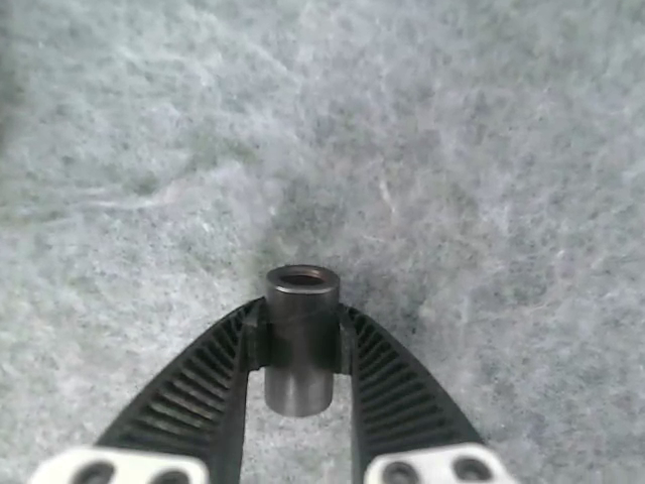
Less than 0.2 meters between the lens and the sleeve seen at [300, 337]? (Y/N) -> Y.
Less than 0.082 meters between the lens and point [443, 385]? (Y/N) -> N.
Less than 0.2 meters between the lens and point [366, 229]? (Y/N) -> Y.
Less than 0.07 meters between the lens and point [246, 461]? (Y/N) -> N.
